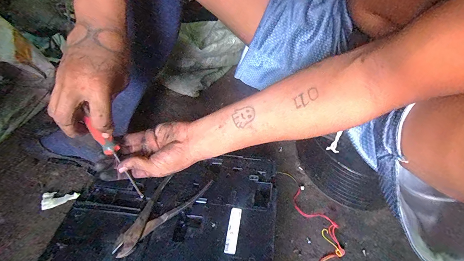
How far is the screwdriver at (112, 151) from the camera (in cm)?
37.1
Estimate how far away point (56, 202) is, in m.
0.534
